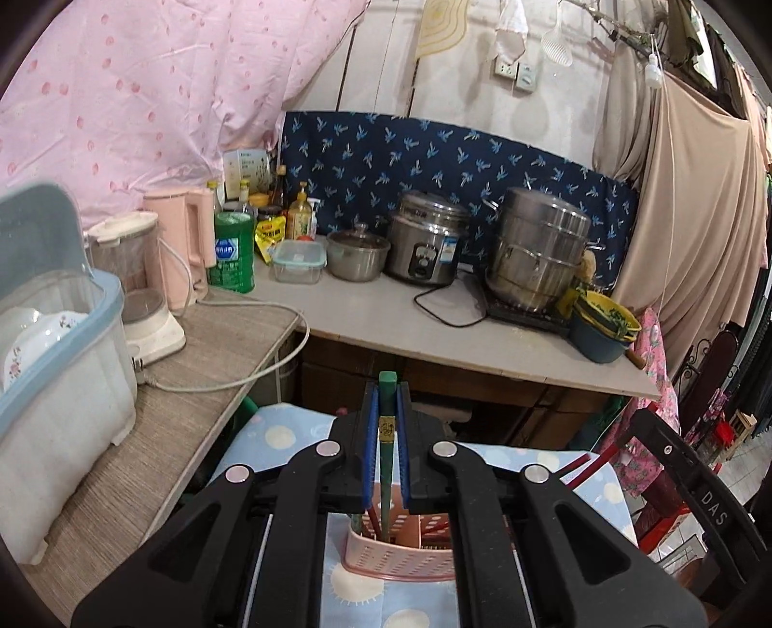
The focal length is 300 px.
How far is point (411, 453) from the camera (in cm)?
7.9
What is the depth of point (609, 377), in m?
0.642
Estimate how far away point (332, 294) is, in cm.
75.6
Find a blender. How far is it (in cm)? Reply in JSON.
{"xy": [140, 290], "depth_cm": 41.0}
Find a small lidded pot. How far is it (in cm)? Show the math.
Pixel: (357, 254)
Edges: (327, 244), (384, 262)
Size in the image = sqrt((384 - 327)**2 + (262 - 244)**2) = 60 px
Physical size ~ 17.2 cm
Depth = focal length * physical size / size in the image = 300 * 17.2 / 60 = 86.0 cm
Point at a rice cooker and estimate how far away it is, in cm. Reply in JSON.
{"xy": [427, 251], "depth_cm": 82.1}
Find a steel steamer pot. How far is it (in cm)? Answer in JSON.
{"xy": [538, 251], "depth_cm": 69.3}
